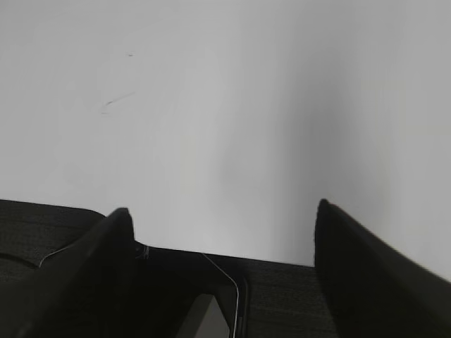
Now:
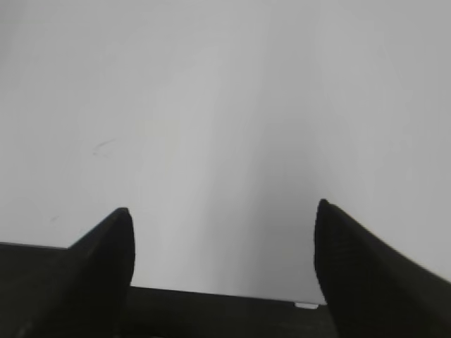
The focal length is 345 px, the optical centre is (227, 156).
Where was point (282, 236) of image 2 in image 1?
[302, 204]
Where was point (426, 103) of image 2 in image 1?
out of view
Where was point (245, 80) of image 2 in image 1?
[269, 22]
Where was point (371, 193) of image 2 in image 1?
[405, 159]
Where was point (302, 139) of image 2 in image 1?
[332, 95]
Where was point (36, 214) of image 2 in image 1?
[55, 176]
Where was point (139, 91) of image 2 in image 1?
[149, 39]
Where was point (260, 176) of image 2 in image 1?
[282, 139]
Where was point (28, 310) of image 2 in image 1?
on the gripper
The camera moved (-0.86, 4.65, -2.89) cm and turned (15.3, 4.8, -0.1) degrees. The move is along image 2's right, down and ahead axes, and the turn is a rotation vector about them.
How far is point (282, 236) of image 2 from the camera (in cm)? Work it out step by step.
Match in image 1: (302, 204)
Lens distortion: small
Corrected for the turn = (302, 204) rotated by (-15.3, -4.8, 0.1) degrees = (276, 303)
Parallax in y = 303 − 236 = 67 px
Pixels from centre = 303 − 156 = 147 px
Depth = (focal length × move down − pixels from centre × move ahead) ÷ parallax = (345 × 4.65 − 147 × (-2.89)) ÷ 67 = (1604.25 − (-424.83)) ÷ 67 = 2029.08 ÷ 67 = 30.3 cm
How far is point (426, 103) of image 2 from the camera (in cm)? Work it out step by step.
Match in image 1: out of view, so can't triangulate
Estimated depth ≈ 34.8 cm
